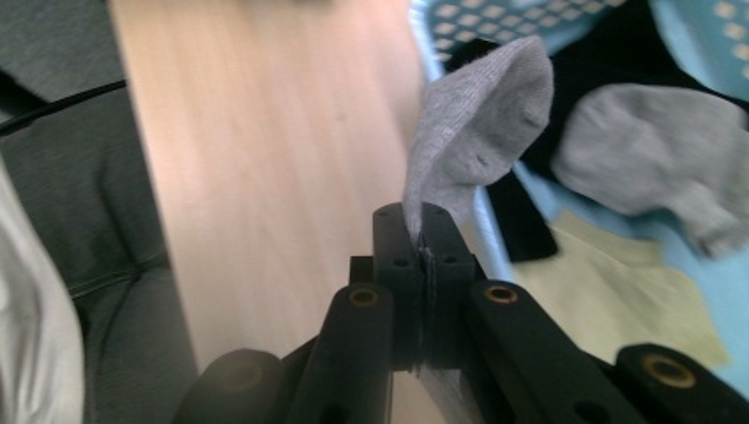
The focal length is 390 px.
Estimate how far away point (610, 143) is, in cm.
23.0
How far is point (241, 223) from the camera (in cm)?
28.0
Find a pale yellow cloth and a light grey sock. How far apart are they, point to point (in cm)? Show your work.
Pale yellow cloth: pixel (620, 301), depth ≈ 24.1 cm
Light grey sock: pixel (654, 152), depth ≈ 22.2 cm
Difference across the image ≈ 9.1 cm
Depth difference = 24.1 - 22.2 = 1.9 cm
Total distance = sqrt(difference across the image^2 + depth difference^2) = sqrt(9.1^2 + 1.9^2) = 9.3 cm
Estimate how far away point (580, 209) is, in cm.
25.6
